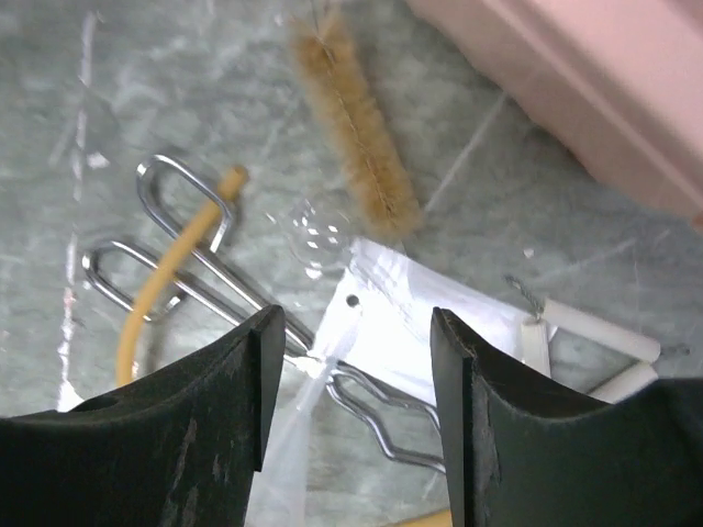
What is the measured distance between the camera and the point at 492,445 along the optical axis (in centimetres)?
7.0

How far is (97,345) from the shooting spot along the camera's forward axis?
0.795ft

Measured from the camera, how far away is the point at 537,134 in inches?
7.88

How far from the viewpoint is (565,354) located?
0.704 ft

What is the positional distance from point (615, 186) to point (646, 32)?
0.150 metres

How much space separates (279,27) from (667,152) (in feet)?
0.582

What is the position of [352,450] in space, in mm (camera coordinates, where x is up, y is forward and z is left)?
(-92, 236, -1)

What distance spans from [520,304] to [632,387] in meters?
0.063

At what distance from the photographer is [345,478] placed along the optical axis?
239mm

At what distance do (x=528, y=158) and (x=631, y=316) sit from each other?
86mm

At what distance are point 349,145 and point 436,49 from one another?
54mm

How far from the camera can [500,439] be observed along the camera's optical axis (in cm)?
6.6

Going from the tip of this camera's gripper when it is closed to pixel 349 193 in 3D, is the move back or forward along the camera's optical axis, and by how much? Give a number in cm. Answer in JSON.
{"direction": "forward", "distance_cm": 6.3}

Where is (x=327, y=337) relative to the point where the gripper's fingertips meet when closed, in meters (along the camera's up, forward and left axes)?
(-0.017, 0.076, 0.013)

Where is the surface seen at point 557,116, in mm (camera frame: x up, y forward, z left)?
(57, 180, -80)

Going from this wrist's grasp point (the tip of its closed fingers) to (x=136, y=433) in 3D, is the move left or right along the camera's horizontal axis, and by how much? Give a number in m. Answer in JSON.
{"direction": "left", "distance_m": 0.029}

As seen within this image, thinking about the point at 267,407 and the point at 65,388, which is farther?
the point at 65,388

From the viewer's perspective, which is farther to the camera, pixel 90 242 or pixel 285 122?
pixel 90 242

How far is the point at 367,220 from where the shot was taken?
21.3 cm

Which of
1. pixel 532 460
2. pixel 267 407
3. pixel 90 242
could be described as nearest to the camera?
pixel 532 460

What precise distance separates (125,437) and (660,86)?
0.273 ft

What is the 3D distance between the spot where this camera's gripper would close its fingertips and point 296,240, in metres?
0.081

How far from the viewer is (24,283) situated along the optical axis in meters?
0.241

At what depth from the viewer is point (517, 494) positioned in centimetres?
6.4

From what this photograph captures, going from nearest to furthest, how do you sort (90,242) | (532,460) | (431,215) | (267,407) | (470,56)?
(532,460)
(267,407)
(470,56)
(431,215)
(90,242)

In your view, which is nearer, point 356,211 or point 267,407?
point 267,407

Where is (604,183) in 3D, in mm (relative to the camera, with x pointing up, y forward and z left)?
(34, 198, -108)
